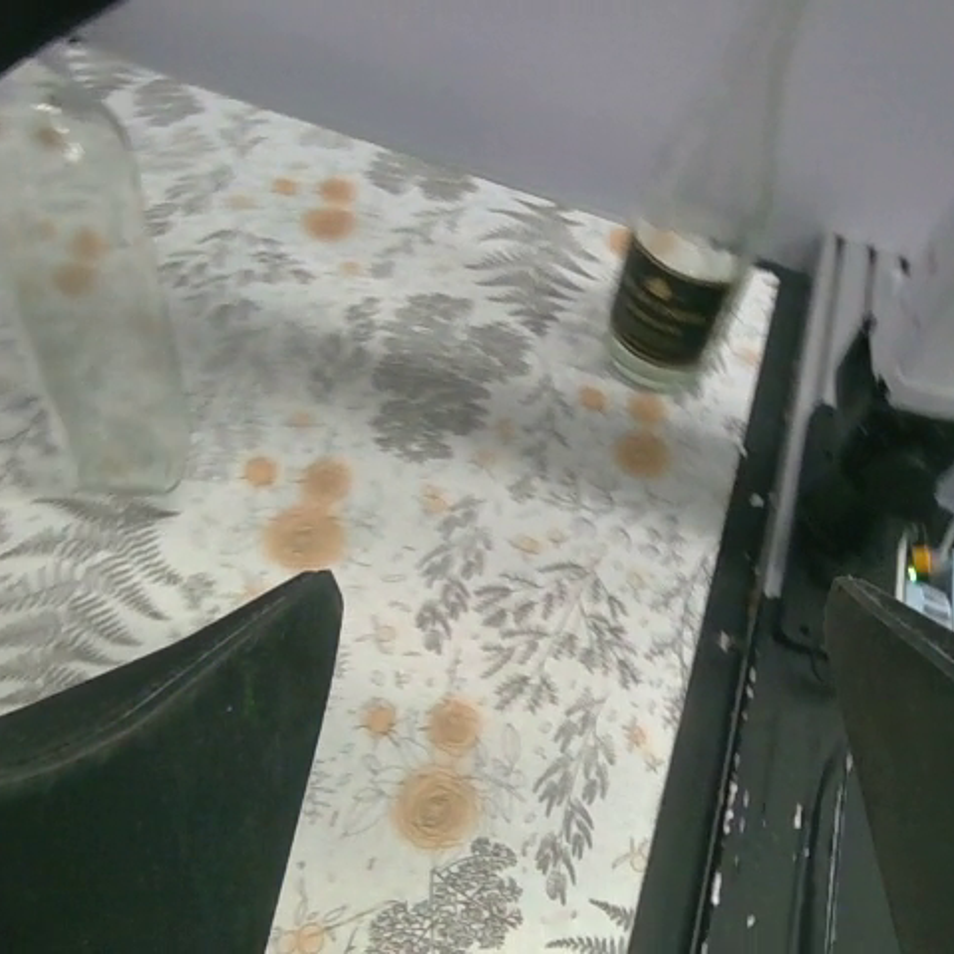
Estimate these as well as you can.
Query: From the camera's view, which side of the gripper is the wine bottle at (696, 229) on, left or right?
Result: Right.
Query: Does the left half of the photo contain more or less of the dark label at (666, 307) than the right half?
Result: Less.
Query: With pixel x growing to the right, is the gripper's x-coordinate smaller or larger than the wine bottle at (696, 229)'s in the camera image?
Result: Smaller.
